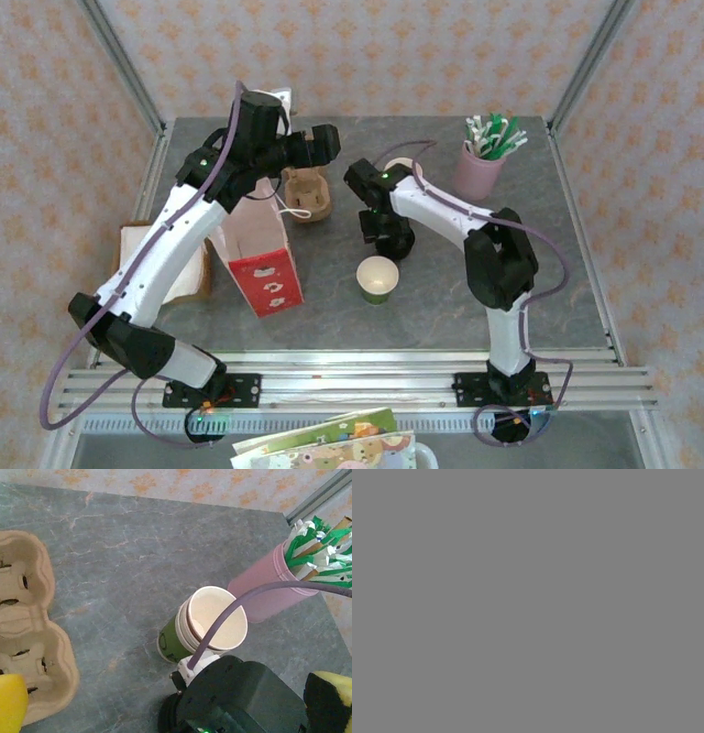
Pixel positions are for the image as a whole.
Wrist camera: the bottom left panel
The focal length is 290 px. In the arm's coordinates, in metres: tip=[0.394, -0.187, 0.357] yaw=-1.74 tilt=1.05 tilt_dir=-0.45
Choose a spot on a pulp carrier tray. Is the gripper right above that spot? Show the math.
Pulp carrier tray: at (5, 625)
Going straight down, the gripper lands at: (50, 731)
Gap right in the picture ≈ -0.075 m
Gap up in the picture ≈ 0.095 m
Picture right, in the arm's axes = (cos(yaw), sin(yaw)) = (cos(-1.74), sin(-1.74)) = (-0.168, -0.986)
Picture up, in the arm's axes = (-sin(yaw), cos(yaw)) = (0.986, -0.168)
Move = gap right × picture right + gap up × picture up = -0.075 × (-0.168, -0.986) + 0.095 × (0.986, -0.168) = (0.106, 0.058) m
Goal = tip + move = (0.394, -0.187) + (0.106, 0.058) = (0.500, -0.129) m
Length of the move = √(0.106² + 0.058²) = 0.121 m
Lined up (within 0.02 m)? 0.121 ≥ 0.02, so no
